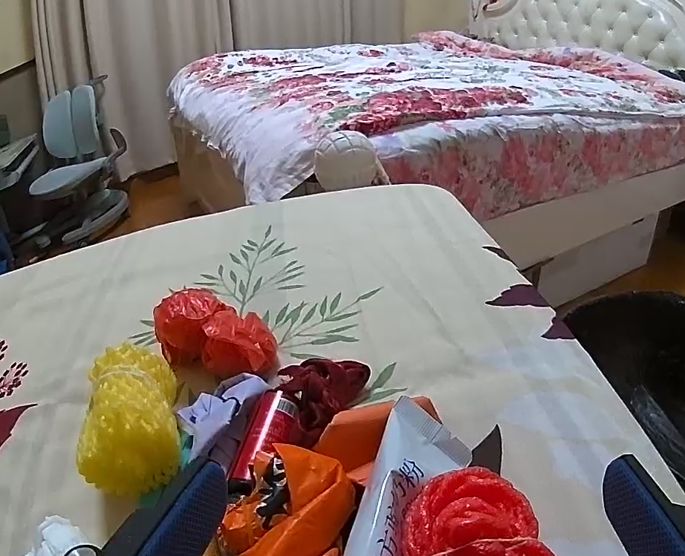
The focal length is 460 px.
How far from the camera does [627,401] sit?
38.2 cm

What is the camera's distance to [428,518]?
129 mm

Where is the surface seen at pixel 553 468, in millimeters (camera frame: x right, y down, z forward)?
(95, 86, 181)

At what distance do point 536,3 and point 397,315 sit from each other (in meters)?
2.76

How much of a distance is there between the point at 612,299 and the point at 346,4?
3.11 meters

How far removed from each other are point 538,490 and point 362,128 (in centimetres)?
65.8

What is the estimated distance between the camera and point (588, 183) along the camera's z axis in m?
1.00

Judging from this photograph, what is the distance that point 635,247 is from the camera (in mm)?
1343

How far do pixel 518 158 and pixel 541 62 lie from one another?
50.64 inches

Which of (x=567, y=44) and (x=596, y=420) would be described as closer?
(x=596, y=420)

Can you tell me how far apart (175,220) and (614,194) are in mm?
1918

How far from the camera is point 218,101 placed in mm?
1203

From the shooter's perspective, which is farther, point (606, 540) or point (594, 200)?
point (594, 200)

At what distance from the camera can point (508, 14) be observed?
2.41m

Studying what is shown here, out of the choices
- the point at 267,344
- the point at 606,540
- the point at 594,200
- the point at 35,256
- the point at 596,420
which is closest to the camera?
the point at 606,540

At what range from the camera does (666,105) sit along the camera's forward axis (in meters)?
1.12

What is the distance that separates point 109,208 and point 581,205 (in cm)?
223.2

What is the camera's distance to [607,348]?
0.38 metres

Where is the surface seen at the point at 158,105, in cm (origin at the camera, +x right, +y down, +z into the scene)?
(-117.8, -109.7, 258.6)

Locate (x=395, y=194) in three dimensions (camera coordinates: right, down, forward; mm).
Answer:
(52, -85, 455)

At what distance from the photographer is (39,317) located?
13.40 inches

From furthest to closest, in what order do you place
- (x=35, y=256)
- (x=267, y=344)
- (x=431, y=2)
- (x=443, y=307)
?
(x=431, y=2) > (x=35, y=256) > (x=443, y=307) > (x=267, y=344)
